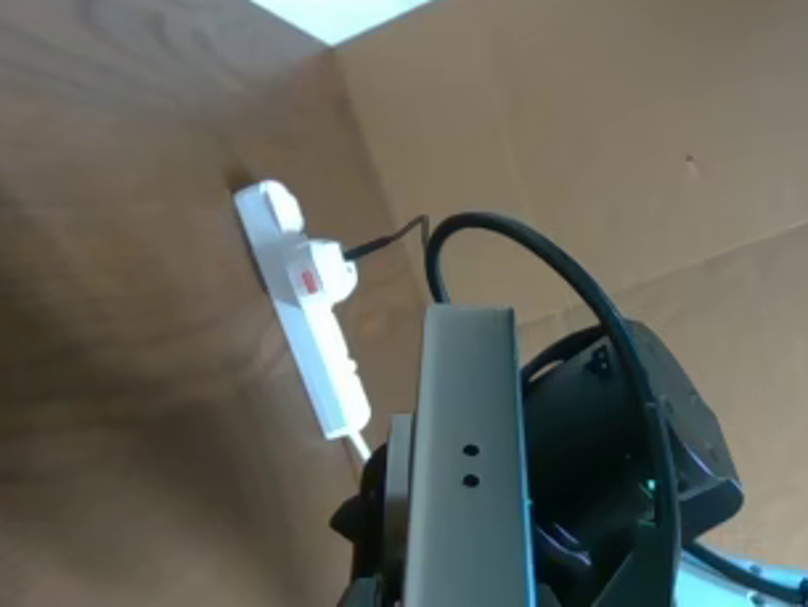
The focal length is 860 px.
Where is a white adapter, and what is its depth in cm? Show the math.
Position in the image: (308, 276)
Endpoints: (272, 180), (367, 422)
Apparent size = √((367 - 272)² + (422 - 180)²) = 260 px
Actual size ≈ 21.0 cm
Distance = focal length × actual size / apparent size = 860 × 21.0 / 260 = 69.5 cm
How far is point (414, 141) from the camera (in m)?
1.071
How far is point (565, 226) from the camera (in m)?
1.045
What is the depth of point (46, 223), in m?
0.445
